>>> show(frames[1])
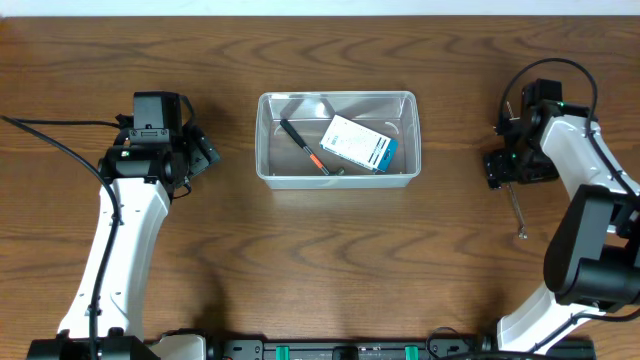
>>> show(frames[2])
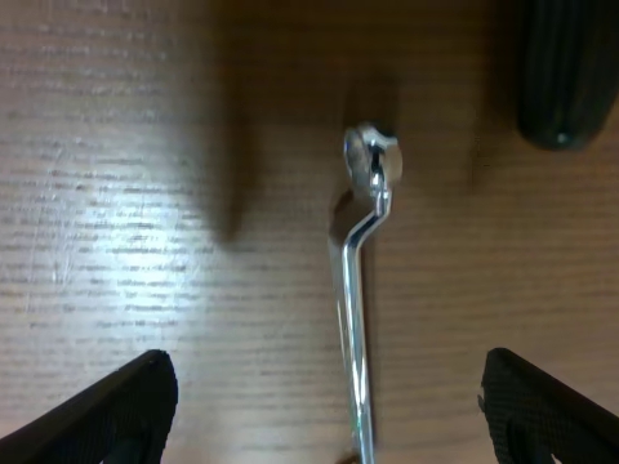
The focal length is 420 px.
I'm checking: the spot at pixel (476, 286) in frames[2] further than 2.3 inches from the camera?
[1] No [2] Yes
[2] Yes
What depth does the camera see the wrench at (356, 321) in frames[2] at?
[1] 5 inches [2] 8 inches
[1] 5 inches
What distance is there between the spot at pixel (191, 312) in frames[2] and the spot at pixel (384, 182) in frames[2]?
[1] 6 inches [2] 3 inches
[2] 3 inches
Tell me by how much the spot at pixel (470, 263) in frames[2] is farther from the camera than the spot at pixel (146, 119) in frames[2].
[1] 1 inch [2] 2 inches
[1] 1 inch
